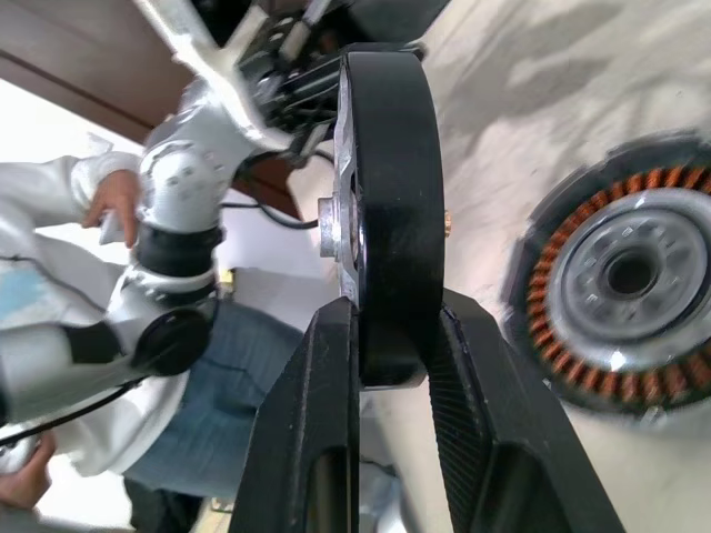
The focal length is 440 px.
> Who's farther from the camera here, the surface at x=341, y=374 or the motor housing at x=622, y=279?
motor housing at x=622, y=279
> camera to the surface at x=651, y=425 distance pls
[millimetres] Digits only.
134
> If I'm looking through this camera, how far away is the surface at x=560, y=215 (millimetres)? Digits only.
180
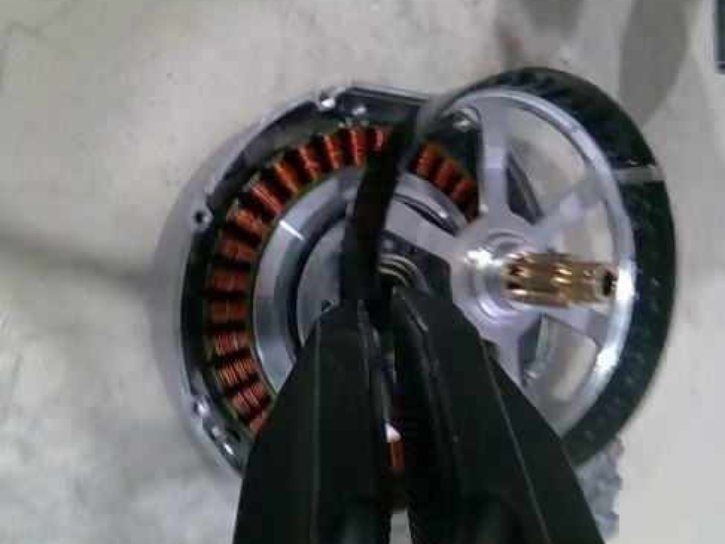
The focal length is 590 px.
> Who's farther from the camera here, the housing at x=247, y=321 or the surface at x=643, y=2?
surface at x=643, y=2
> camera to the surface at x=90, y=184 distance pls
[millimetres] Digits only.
119
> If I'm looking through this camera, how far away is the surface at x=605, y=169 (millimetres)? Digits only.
149
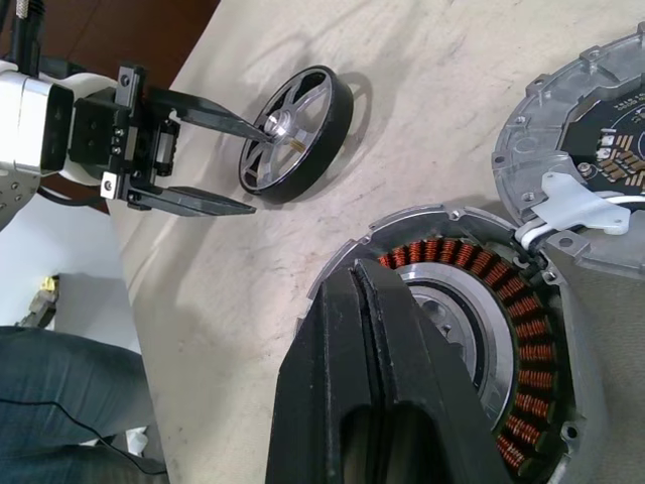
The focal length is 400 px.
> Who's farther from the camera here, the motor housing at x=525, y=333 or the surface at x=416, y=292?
surface at x=416, y=292
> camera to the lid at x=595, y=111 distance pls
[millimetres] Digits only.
112
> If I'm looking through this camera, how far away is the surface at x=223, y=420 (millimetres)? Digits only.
199
